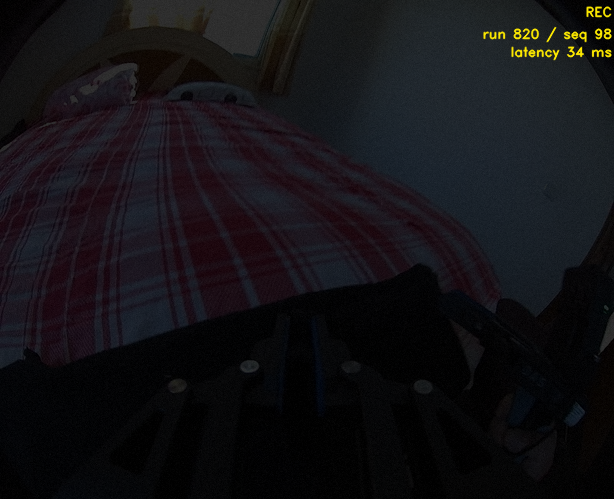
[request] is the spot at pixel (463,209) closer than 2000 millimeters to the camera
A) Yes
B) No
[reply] A)
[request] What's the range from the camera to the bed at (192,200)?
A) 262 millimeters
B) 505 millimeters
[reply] A)
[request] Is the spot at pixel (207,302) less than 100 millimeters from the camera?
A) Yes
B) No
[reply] B)
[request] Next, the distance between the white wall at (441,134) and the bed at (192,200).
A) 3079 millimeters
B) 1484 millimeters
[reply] B)
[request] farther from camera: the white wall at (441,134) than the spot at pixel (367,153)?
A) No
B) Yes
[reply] A)
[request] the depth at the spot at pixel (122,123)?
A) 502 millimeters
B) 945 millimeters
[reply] A)
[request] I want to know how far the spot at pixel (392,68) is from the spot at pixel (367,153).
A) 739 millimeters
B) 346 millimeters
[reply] A)
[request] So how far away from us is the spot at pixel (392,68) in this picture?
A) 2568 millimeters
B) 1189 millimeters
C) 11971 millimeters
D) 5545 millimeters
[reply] B)
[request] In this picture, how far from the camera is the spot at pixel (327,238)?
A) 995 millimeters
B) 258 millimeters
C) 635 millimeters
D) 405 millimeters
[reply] B)
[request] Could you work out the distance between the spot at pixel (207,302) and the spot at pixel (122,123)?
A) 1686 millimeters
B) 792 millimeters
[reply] B)
